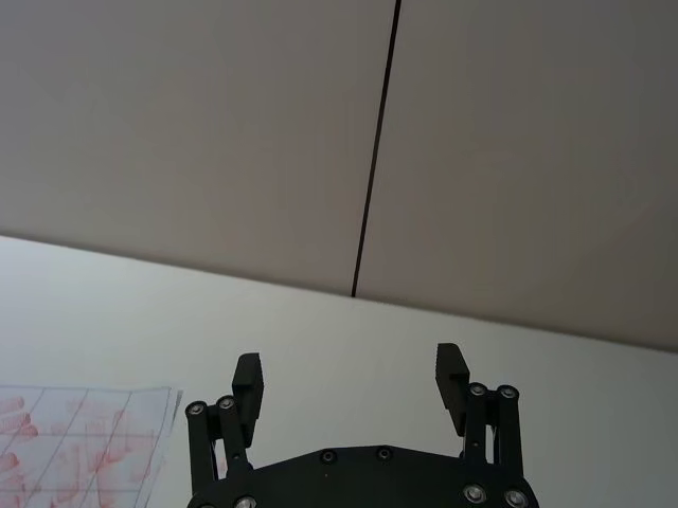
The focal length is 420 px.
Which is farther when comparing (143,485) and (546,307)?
(546,307)

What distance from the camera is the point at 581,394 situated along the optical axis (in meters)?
0.397

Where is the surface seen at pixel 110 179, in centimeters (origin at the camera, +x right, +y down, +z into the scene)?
(-25.0, -8.1, 44.9)

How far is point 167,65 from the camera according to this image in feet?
1.298

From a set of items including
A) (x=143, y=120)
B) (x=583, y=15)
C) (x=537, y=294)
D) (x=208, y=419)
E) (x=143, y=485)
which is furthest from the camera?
(x=537, y=294)

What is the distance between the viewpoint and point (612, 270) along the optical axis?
439 mm

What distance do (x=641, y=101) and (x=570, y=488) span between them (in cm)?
33.6

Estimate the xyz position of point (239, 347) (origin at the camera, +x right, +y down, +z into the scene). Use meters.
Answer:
(-0.092, 0.086, 0.380)

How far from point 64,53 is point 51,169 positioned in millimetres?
124

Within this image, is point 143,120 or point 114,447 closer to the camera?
point 114,447

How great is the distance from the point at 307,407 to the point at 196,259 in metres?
0.229

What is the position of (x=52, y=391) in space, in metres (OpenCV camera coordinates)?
(-0.223, 0.106, 0.318)

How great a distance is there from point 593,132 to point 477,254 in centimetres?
15.8

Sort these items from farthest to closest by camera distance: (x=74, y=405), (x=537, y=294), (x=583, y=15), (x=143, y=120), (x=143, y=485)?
1. (x=537, y=294)
2. (x=143, y=120)
3. (x=583, y=15)
4. (x=74, y=405)
5. (x=143, y=485)

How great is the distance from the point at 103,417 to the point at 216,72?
1.031 ft

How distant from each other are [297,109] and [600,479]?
0.415 metres

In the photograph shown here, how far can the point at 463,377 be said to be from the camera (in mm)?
158

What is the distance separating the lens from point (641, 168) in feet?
1.289

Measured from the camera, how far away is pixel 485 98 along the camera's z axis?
1.253 ft

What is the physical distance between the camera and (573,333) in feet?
1.562

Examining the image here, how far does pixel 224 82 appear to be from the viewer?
1.307 feet

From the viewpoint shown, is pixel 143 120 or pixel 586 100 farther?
pixel 143 120

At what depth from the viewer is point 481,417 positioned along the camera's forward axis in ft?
0.460
